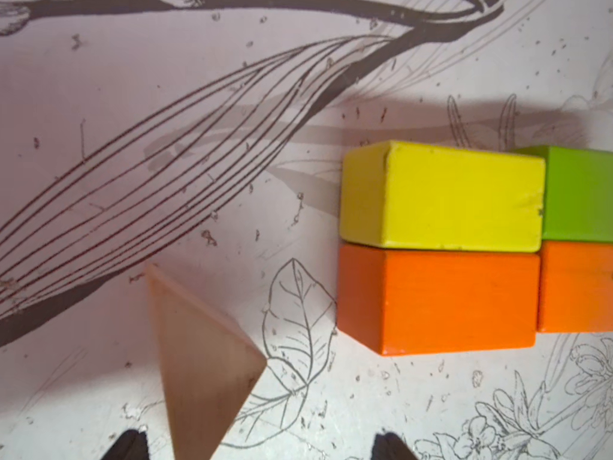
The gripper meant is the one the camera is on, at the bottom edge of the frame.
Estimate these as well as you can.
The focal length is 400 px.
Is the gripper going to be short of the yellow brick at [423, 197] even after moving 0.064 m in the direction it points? no
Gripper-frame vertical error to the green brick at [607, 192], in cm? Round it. 3 cm up
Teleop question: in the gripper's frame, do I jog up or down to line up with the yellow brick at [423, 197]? up
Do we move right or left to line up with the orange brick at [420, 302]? right
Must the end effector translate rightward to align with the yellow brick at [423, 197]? yes
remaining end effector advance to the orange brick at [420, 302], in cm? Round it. 4 cm
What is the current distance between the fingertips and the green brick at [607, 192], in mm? 144 mm
